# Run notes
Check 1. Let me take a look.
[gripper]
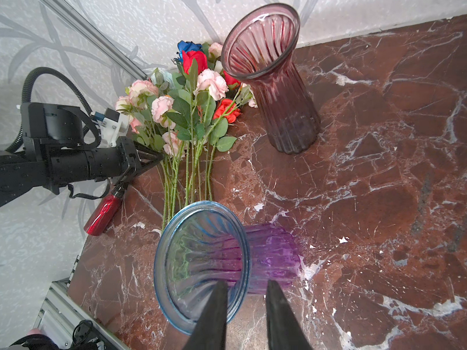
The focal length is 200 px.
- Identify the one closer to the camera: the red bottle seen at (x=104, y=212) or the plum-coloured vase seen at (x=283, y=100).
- the plum-coloured vase
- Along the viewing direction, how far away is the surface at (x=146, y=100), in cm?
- 55.6 cm
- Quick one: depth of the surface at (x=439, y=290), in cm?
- 24.2 cm
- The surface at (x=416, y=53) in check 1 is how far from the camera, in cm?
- 33.9 cm
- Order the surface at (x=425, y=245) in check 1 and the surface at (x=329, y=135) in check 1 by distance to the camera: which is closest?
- the surface at (x=425, y=245) in check 1
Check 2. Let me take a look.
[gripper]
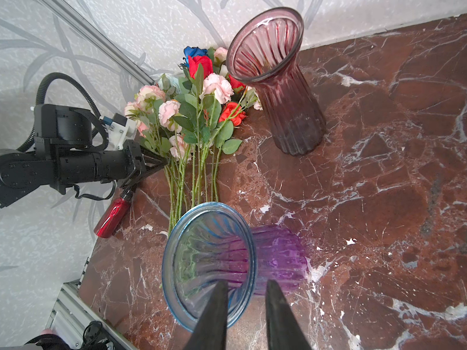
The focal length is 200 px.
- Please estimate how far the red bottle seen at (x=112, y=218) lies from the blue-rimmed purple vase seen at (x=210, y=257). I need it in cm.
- 49.1 cm
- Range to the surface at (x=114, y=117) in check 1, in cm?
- 44.9 cm
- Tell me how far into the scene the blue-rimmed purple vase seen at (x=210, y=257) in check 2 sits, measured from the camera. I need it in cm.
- 22.3 cm
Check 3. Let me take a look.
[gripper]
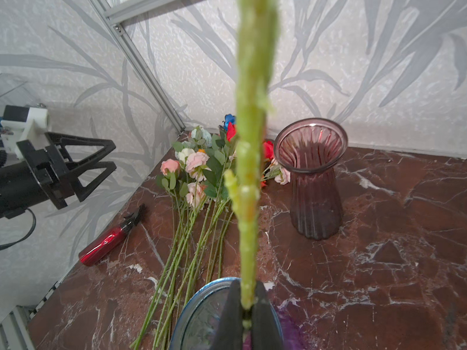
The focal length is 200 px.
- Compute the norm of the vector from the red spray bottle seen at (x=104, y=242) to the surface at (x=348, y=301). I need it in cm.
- 59.4 cm
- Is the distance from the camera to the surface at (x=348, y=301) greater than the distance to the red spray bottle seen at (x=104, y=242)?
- no
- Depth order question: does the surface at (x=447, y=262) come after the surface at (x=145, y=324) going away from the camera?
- no
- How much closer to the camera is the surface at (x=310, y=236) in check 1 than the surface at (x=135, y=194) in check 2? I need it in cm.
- 29.0 cm
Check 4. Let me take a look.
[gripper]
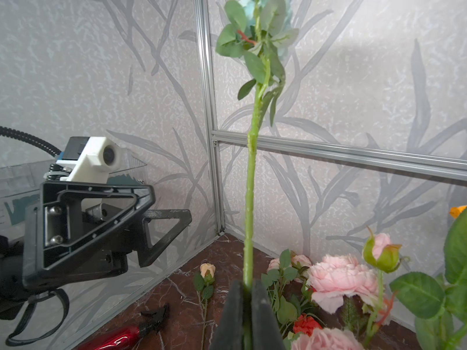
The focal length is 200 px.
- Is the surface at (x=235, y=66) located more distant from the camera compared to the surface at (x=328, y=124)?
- yes
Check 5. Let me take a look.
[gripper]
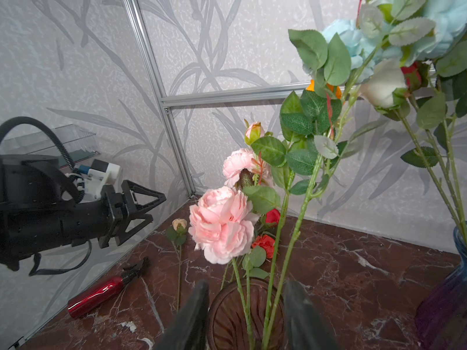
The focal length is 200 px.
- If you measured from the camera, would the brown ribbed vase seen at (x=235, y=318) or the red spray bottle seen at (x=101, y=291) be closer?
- the brown ribbed vase
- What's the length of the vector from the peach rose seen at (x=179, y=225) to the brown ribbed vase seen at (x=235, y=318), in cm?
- 46.7 cm
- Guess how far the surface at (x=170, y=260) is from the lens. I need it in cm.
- 61.9 cm
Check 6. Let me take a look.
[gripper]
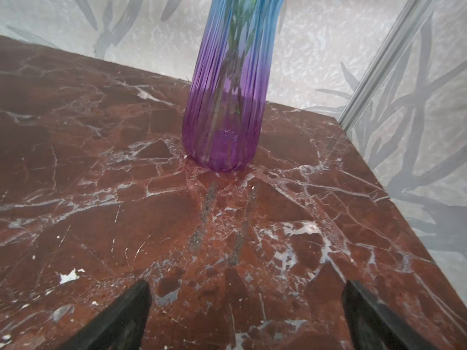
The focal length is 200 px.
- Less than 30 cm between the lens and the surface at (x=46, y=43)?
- no
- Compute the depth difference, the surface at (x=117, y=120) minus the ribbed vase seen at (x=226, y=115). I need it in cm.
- 7.5 cm
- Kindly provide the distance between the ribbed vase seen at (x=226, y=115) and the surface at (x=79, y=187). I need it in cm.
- 17.0 cm
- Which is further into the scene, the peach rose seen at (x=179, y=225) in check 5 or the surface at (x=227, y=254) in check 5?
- the peach rose seen at (x=179, y=225) in check 5
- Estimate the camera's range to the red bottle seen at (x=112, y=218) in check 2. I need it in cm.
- 59.1 cm
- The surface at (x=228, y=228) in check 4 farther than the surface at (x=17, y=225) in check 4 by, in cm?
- 43.6 cm
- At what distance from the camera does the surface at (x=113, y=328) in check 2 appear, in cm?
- 50.4 cm
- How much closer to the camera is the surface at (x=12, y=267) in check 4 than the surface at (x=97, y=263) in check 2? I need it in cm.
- 43.6 cm
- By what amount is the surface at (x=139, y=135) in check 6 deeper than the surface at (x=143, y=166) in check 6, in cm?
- 3.9 cm
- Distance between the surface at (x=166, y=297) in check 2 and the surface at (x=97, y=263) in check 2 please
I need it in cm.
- 56.9 cm
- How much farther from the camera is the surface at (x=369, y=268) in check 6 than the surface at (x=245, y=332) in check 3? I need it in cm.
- 14.5 cm
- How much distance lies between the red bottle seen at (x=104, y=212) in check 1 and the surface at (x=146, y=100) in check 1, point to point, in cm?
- 31.6 cm
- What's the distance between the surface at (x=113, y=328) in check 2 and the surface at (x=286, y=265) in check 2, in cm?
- 47.6 cm
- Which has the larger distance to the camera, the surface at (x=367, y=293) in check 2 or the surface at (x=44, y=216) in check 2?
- the surface at (x=44, y=216) in check 2
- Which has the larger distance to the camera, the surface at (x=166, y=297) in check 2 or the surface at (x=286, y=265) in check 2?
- the surface at (x=286, y=265) in check 2
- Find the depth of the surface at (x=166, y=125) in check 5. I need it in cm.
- 83.9 cm
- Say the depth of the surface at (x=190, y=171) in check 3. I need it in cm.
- 53.8 cm
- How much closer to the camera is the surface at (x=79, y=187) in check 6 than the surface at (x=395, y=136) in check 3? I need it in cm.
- 23.2 cm
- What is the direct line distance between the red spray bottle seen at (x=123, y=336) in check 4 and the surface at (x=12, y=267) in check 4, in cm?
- 40.2 cm
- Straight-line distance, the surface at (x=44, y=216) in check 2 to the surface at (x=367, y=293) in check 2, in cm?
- 83.8 cm
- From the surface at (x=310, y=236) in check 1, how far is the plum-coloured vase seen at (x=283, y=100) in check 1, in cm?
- 21.7 cm
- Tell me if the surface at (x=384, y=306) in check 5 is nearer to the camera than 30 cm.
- no
